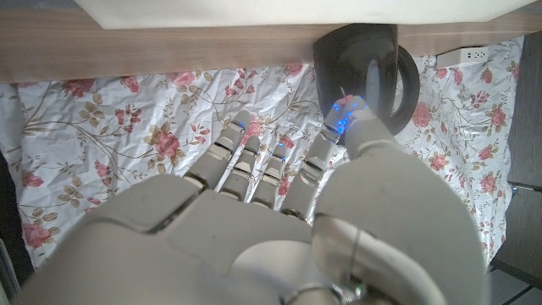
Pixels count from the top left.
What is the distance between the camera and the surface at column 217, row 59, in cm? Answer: 39.1 centimetres.
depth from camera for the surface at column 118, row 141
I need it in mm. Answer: 426 millimetres.
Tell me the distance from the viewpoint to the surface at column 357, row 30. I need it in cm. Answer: 31.6 centimetres.
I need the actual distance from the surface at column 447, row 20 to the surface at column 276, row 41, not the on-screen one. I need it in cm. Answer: 28.3 centimetres.
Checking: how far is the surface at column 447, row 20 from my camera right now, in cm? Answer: 31.2 centimetres.
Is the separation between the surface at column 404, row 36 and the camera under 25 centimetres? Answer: No.
